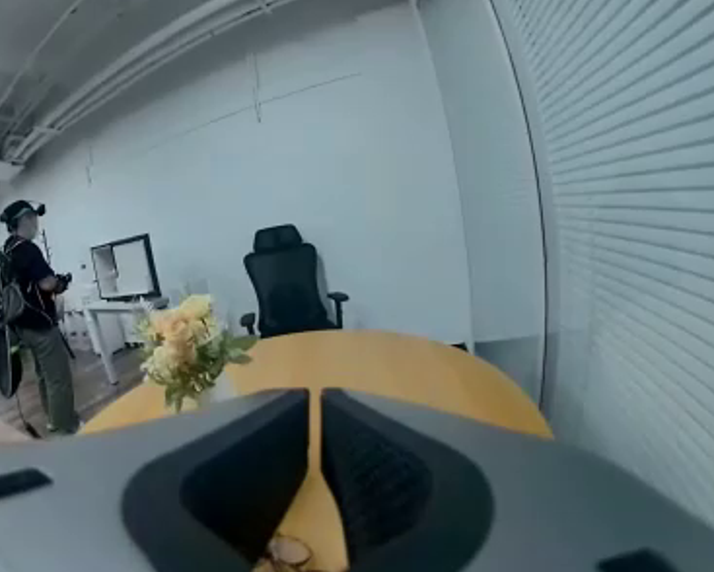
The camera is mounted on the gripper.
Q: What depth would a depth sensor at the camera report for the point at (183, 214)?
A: 239 centimetres.
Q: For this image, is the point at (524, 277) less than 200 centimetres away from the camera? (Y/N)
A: Y.
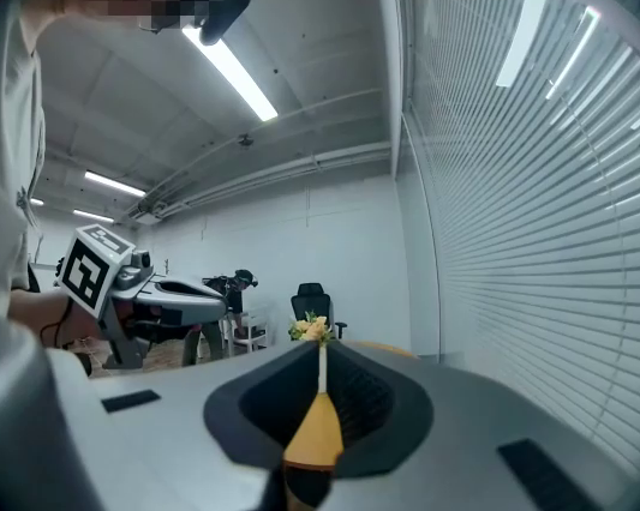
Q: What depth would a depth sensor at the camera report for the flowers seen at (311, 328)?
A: 67 centimetres.
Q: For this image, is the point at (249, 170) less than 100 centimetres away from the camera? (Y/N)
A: N.
